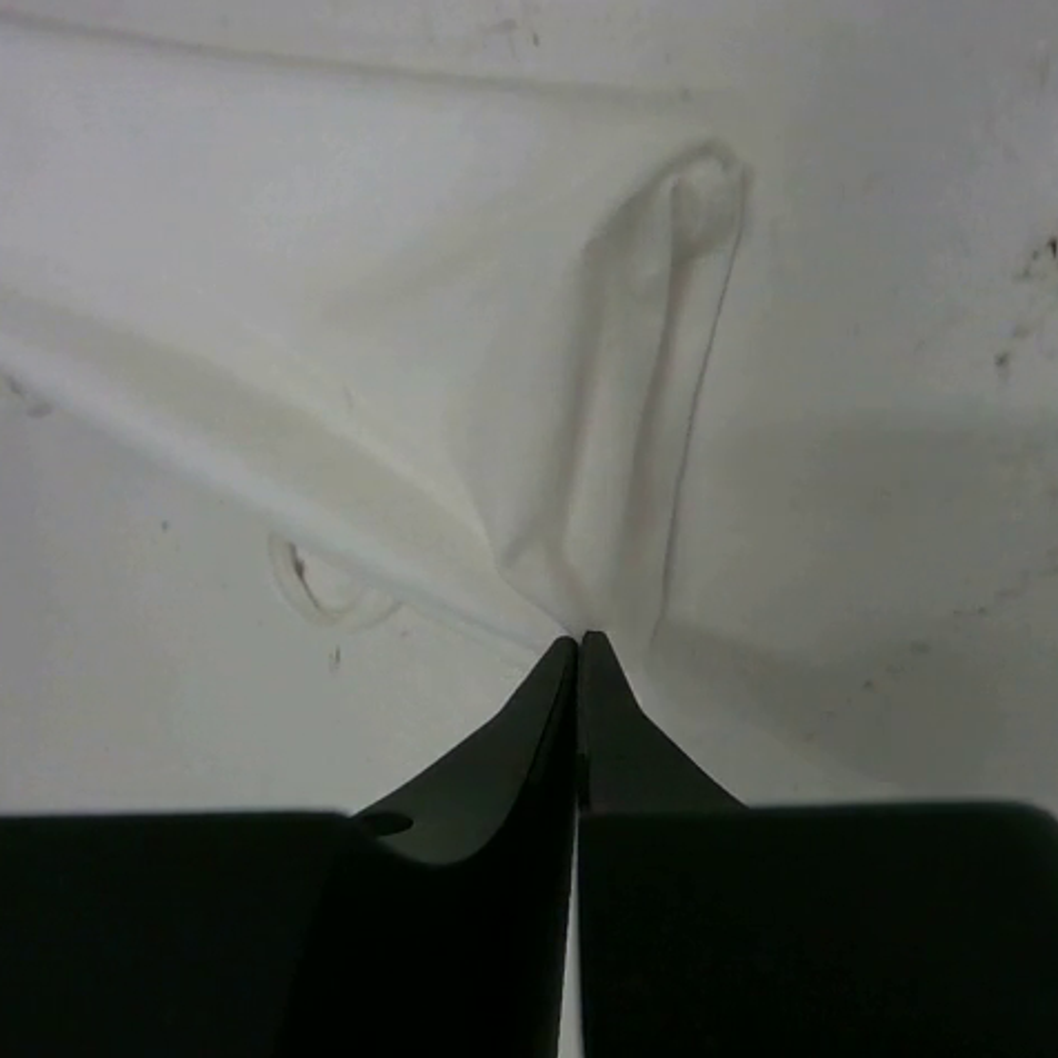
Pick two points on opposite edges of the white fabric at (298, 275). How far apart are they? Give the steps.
Real span ≈ 11.5 cm
Endpoints: (269, 519), (324, 66)
Span in the image = √((324 − 269)² + (519 − 66)²) = 456 px
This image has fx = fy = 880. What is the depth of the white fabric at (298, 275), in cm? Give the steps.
Distance from the camera = focal length × real span ÷ span in the image = 880 × 11.5 ÷ 456 = 22.2 cm
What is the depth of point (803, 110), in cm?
14.4
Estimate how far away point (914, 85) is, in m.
0.134
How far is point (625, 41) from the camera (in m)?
0.160
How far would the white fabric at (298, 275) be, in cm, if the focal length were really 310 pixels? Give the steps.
Distance from the camera = focal length × real span ÷ span in the image = 310 × 11.5 ÷ 456 = 7.8 cm
